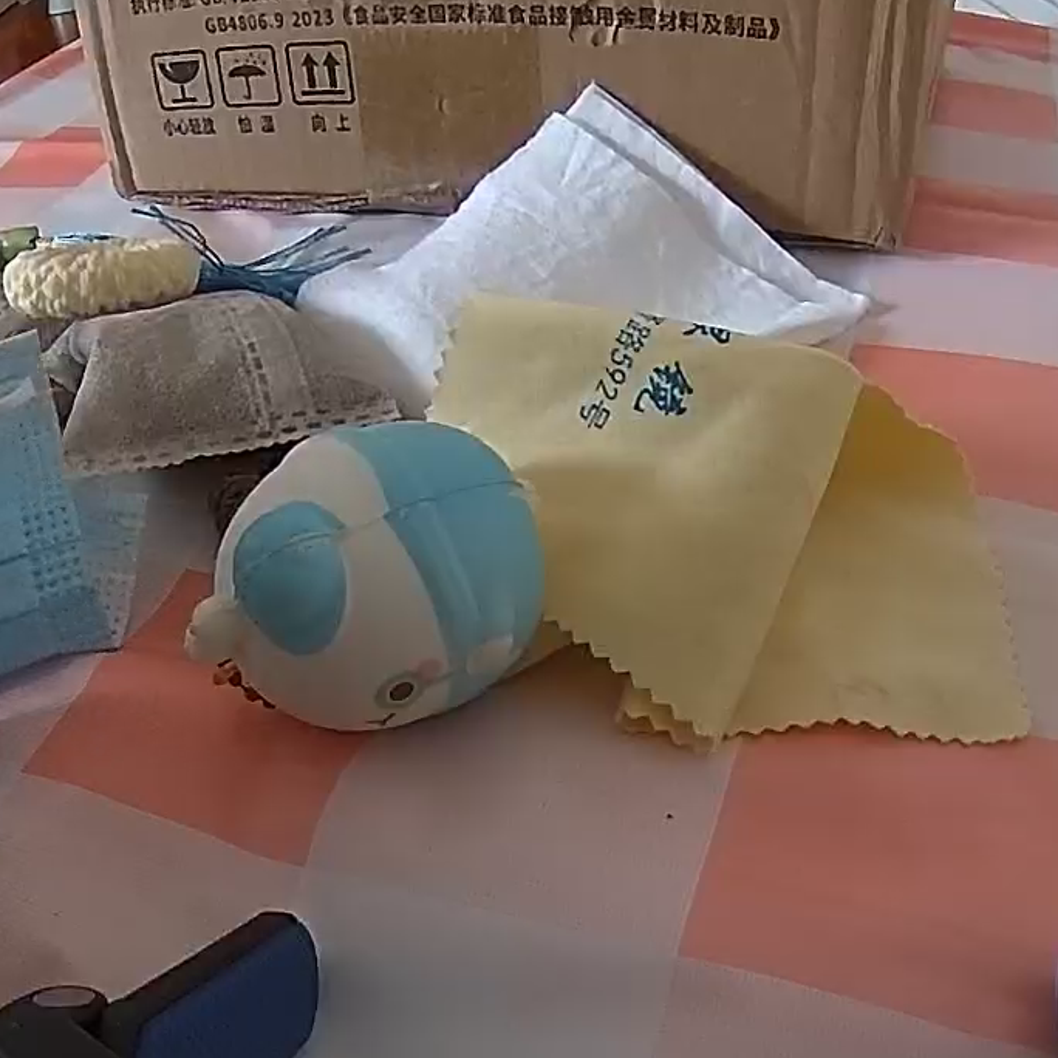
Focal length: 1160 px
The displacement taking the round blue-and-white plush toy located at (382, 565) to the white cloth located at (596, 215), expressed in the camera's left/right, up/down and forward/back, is 18 mm right, 96 mm up and 115 mm forward.
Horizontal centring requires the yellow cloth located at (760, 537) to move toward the left.
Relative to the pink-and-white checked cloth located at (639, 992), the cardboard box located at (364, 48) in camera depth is farther.
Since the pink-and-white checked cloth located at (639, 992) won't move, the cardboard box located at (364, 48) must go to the right in the image to meet it.
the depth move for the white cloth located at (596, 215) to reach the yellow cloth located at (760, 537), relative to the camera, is closer
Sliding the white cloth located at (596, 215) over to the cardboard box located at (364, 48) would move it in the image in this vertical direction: up.
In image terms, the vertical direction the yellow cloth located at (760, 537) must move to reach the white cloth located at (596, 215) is up.
